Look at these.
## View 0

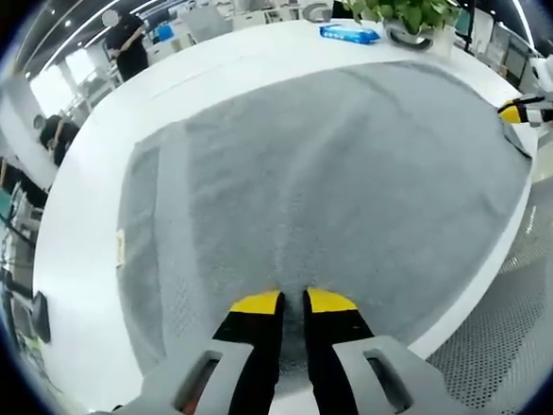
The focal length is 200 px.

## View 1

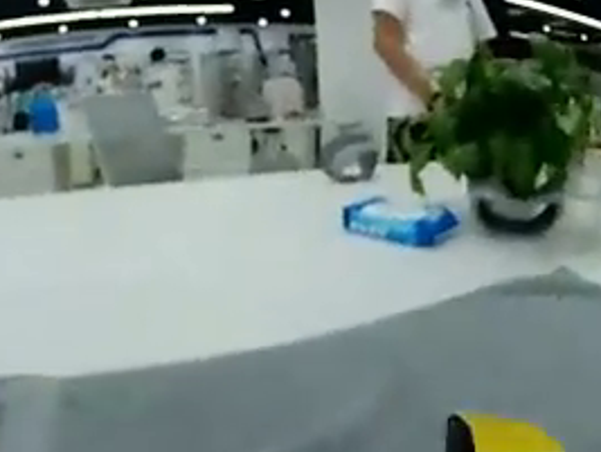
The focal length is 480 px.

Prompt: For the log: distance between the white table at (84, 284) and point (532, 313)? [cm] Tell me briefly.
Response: The distance separating the white table at (84, 284) and point (532, 313) is roughly 52 cm.

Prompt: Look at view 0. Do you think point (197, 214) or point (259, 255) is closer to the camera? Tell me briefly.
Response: Of point (197, 214) and point (259, 255), the lower depth value goes to point (259, 255).

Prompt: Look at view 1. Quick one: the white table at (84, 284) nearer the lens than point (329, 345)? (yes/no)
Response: No

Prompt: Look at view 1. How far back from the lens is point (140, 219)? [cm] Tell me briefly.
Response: Looking through the camera, point (140, 219) is about 83 cm away.

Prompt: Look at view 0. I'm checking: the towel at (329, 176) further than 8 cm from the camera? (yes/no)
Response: Yes

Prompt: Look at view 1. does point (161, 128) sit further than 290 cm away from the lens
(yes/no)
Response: No

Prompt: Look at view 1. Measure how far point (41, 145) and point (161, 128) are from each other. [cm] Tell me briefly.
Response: The real-world distance between point (41, 145) and point (161, 128) is approximately 89 cm.

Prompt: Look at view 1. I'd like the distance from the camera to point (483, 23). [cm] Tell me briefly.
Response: The depth of point (483, 23) is 169 cm.

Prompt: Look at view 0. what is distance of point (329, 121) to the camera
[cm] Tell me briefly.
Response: In camera coordinates, point (329, 121) has a depth of 20 cm.

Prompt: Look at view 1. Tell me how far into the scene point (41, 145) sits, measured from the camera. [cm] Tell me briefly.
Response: The camera is separated from point (41, 145) by 222 cm.

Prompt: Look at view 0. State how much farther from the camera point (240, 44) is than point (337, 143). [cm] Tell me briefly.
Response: Compared with point (337, 143), point (240, 44) is farther from the lens by 29 cm.

